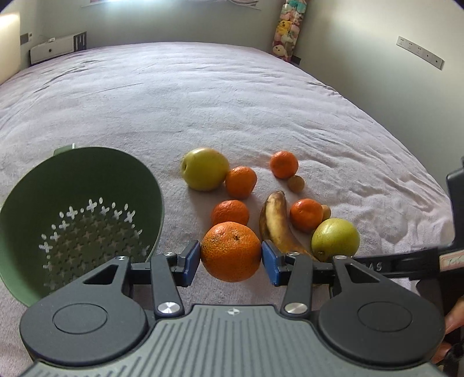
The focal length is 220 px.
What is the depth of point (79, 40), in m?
1.16
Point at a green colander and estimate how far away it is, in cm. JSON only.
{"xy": [89, 206], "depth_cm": 24.6}
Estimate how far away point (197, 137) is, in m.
0.40
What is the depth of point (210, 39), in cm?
180.9
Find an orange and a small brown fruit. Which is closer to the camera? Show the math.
Orange: pixel (231, 248), depth ~ 13.8 cm
Small brown fruit: pixel (295, 184), depth ~ 33.3 cm
Comparison: 13.8 < 33.3
Closer: orange
